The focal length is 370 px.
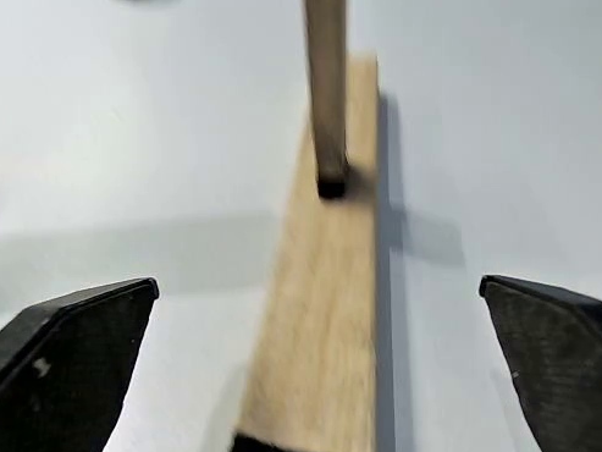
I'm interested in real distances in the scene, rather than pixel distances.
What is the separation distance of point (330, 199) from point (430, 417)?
3.49 inches

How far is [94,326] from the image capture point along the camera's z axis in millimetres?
75

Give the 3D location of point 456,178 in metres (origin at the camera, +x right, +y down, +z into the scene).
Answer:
(0.078, -0.023, 0.186)

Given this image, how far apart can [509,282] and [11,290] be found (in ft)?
0.536

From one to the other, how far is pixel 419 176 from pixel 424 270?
0.189 feet

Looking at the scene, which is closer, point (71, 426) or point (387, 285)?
point (71, 426)

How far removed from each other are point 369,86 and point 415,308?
0.416 ft

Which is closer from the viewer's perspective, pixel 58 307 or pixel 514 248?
pixel 58 307

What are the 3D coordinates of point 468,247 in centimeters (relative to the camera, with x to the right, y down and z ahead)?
(7.3, 0.9, 15.7)

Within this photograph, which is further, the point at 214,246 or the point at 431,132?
the point at 431,132

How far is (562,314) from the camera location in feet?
0.210

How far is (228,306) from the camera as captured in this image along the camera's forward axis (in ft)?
0.437

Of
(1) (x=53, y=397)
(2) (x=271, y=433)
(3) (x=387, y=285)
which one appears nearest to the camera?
(1) (x=53, y=397)

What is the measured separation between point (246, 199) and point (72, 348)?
109mm

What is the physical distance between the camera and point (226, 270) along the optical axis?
14.4 centimetres

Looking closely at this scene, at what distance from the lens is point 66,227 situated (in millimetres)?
158

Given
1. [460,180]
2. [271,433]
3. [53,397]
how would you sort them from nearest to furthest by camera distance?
1. [53,397]
2. [271,433]
3. [460,180]

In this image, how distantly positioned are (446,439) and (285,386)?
0.054 metres

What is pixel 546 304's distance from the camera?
0.226ft

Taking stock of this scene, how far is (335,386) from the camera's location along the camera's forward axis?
4.04 inches

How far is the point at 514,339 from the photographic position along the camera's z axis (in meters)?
0.079

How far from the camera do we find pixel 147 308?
0.095 meters

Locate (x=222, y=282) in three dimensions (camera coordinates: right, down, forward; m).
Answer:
(-0.029, 0.022, 0.140)
